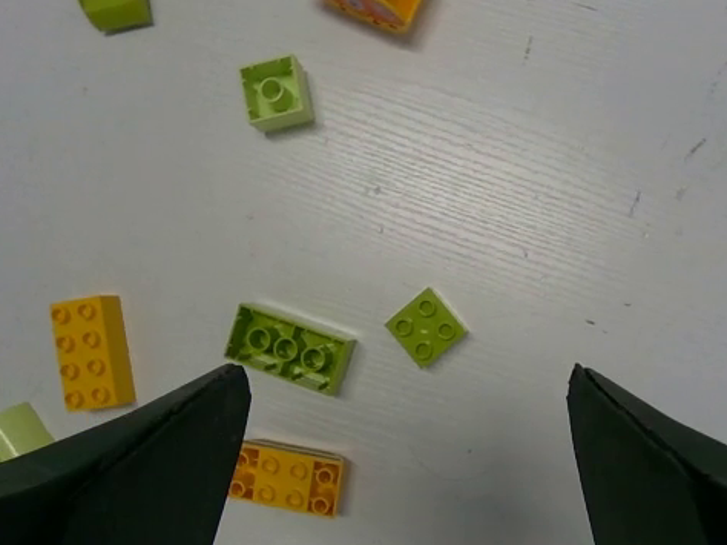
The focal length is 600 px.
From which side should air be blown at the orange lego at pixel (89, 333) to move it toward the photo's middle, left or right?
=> Left.
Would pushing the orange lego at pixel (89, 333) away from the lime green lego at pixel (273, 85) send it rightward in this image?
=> No.
